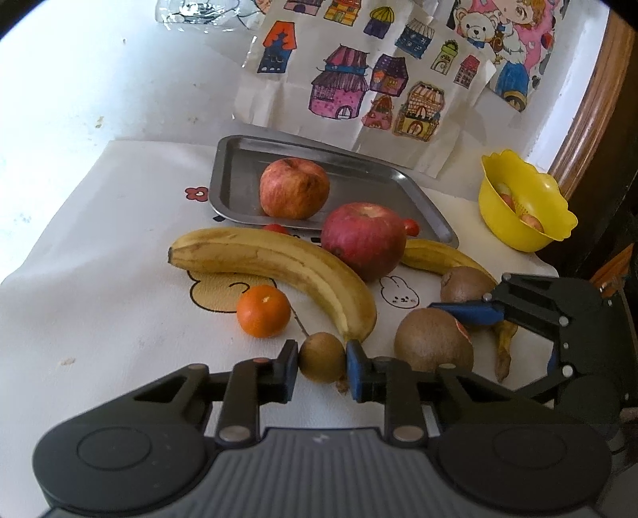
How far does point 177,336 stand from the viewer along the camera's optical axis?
161mm

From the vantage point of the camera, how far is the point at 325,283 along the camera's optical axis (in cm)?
19.8

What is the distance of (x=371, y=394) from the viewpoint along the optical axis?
10.2 centimetres

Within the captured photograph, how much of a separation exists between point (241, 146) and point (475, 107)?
16.06 inches

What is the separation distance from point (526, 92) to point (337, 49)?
1.315 ft

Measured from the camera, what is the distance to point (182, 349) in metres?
0.16

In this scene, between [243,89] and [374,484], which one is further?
[243,89]

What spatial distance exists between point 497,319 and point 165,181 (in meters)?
0.34

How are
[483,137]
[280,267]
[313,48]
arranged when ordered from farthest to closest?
[483,137], [313,48], [280,267]

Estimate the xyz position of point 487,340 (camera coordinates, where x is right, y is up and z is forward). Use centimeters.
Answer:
(15.8, -6.1, 24.6)

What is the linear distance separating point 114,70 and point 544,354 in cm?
65.0

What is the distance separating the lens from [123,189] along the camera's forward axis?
0.24 meters

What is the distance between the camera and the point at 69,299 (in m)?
0.14

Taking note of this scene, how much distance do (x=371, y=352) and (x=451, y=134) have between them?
0.44 meters

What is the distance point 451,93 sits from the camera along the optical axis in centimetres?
38.8

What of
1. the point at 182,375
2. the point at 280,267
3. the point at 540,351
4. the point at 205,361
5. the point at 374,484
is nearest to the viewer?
the point at 374,484

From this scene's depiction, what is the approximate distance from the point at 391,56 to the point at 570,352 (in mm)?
413

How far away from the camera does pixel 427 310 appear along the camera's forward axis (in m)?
0.18

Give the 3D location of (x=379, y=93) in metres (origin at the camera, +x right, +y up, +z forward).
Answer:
(0.082, 0.266, 0.364)

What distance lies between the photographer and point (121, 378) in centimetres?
12.8

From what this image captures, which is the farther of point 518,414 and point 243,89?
point 243,89

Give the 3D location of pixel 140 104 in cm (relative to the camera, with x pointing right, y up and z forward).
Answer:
(-25.1, 23.6, 29.6)
